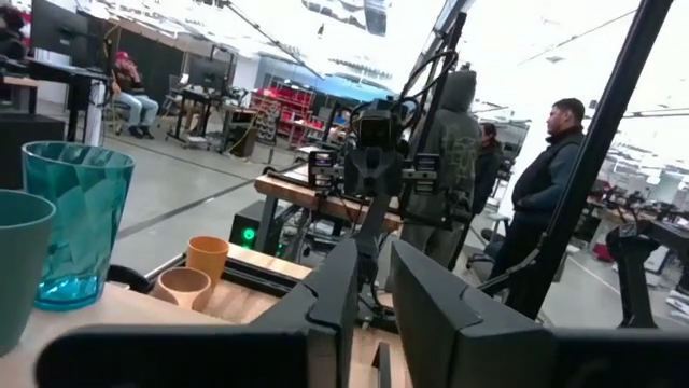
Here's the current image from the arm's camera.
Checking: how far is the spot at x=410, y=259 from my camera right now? 8.9 cm
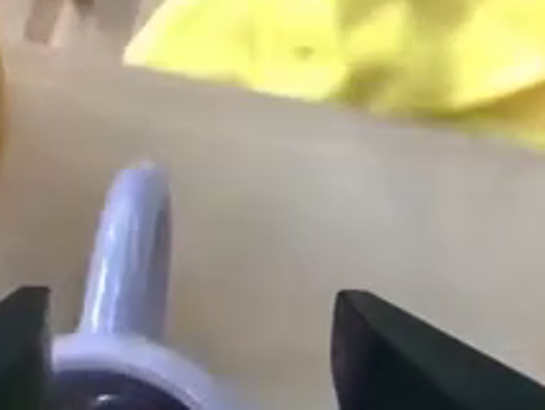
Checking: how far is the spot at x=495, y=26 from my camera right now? 46.7 cm
